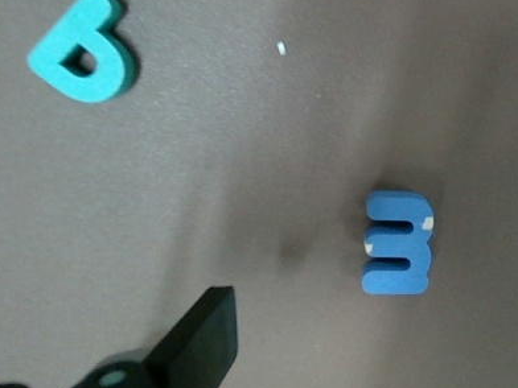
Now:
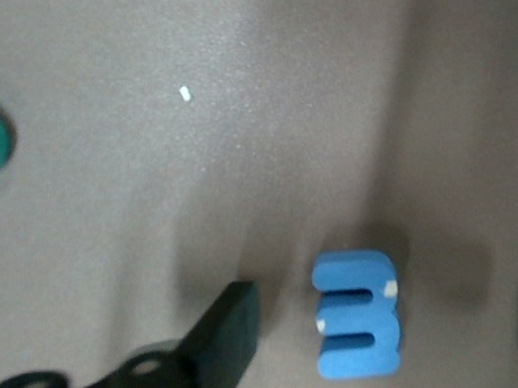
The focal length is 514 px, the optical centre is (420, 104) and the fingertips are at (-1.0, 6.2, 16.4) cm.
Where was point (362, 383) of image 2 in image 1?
[397, 299]
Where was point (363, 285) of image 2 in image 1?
[406, 218]
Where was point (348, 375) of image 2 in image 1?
[386, 292]
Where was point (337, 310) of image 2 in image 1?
[383, 237]
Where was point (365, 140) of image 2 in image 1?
[419, 103]
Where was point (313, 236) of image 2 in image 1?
[368, 176]
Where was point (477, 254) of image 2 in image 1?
[499, 203]
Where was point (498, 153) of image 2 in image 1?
out of view
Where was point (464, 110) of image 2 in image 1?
[500, 86]
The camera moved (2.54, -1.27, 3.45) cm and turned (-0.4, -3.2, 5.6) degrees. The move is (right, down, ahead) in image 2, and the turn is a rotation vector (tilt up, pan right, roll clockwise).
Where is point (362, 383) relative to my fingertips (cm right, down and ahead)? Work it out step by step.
Match in image 1: (397, 299)
Lens distortion: small
Corrected for the turn = (397, 299) rotated by (0.4, 3.2, -5.6) degrees = (445, 295)
Parallax in y = 295 − 383 = -88 px
Pixels from centre = 295 − 104 = 191 px
Depth = (focal length × move down − pixels from centre × move ahead) / parallax = (514 × (-1.27) − 191 × 3.45) / (-88) = (-652.78 − 658.95) / (-88) = -1311.73 / (-88) = 14.9 cm
Right of the camera = (x − centre x) × depth / focal length = (362 − 420) × 14.9 / 514 = -1.7 cm
Down from the camera = (y − centre y) × depth / focal length = (383 − 104) × 14.9 / 514 = 8.1 cm
Offset = (right, down, depth) − fingertips = (-1.7, 8.1, 14.9) − (-1.0, 6.2, 16.4) = (-0.7, 1.9, -1.5) cm
Between the fingers? maybe
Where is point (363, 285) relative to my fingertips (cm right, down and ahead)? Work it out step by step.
Match in image 1: (406, 218)
Lens distortion: small
Corrected for the turn = (406, 218) rotated by (0.4, 3.2, -5.6) degrees = (446, 214)
Parallax in x = 446 − 363 = 83 px
Pixels from centre = 446 − 420 = 26 px
Depth = (focal length × move right − pixels from centre × move ahead) / parallax = (514 × 2.54 − 26 × 3.45) / 83 = (1305.56 − 89.7) / 83 = 1215.86 / 83 = 14.6 cm
Right of the camera = (x − centre x) × depth / focal length = (363 − 420) × 14.6 / 514 = -1.6 cm
Down from the camera = (y − centre y) × depth / focal length = (285 − 104) × 14.6 / 514 = 5.1 cm
Offset = (right, down, depth) − fingertips = (-1.6, 5.1, 14.6) − (-1.0, 6.2, 16.4) = (-0.6, -1.1, -1.8) cm
Between the fingers? maybe
